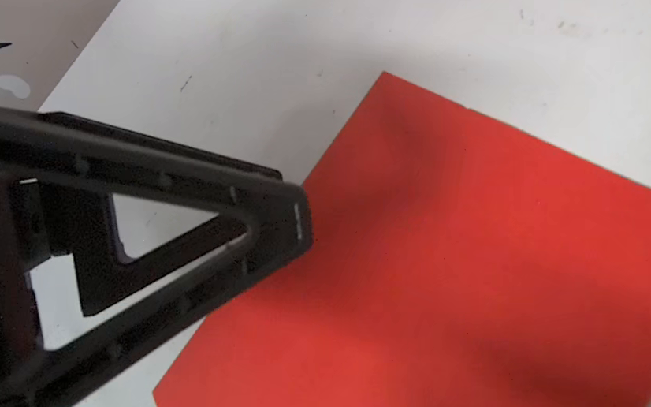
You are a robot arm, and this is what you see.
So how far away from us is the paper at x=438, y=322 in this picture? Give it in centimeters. That's 14 cm.
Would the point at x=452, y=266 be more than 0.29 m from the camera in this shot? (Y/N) N
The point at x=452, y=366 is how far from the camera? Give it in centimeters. That's 14 cm.
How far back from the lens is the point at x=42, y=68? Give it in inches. 23 in.
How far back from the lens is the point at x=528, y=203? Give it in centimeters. It's about 14 cm away.
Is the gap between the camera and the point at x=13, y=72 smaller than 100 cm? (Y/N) Y
